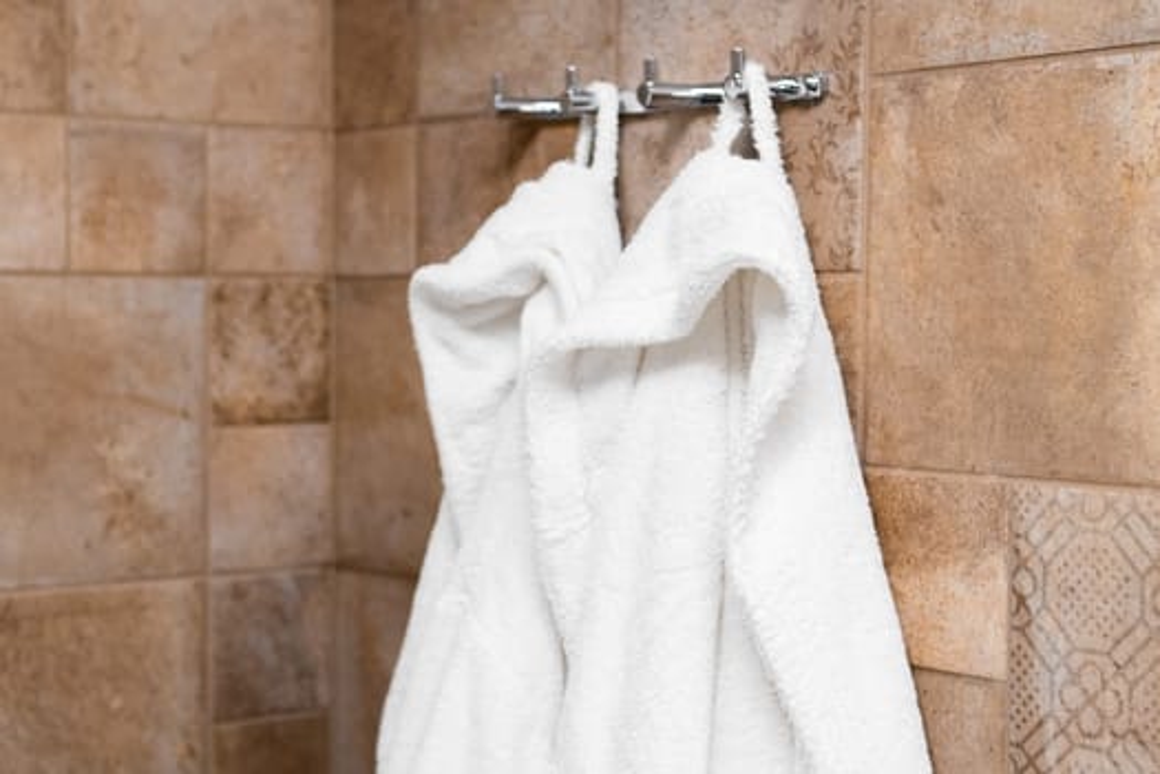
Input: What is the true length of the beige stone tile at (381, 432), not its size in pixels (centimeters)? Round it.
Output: That's around 30 centimeters.
